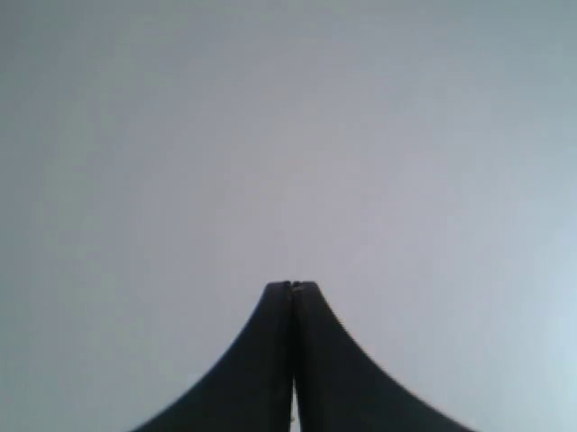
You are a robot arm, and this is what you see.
(1) the depth at the point at <172, 83> in inches?
Solution: 20.2 inches.
(2) Distance of the point at <543, 125> from the lens in inches?
Solution: 18.7 inches.
(3) I'd like the distance from the camera to the point at <82, 400>. I need it in inches.
Solution: 20.3 inches.
